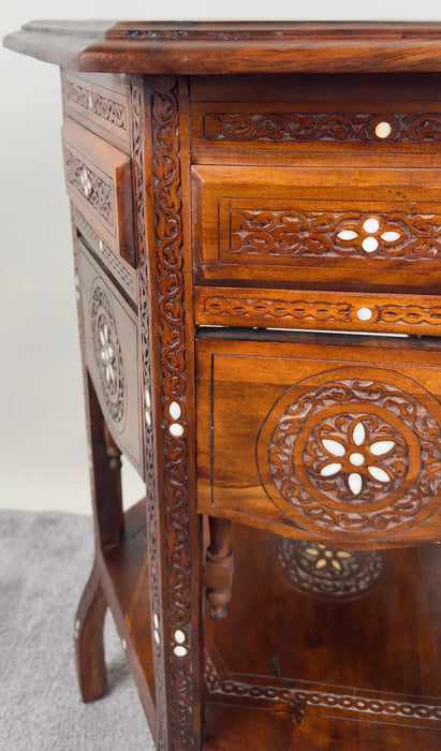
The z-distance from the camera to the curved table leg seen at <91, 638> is 119.4 centimeters.
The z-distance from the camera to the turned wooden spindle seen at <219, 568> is 90.5 centimeters.
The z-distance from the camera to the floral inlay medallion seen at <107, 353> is 96.6 centimeters.
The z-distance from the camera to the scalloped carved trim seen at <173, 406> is 81.4 centimeters.
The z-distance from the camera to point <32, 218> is 139.2 centimeters.
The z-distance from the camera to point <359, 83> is 72.0 centimeters.
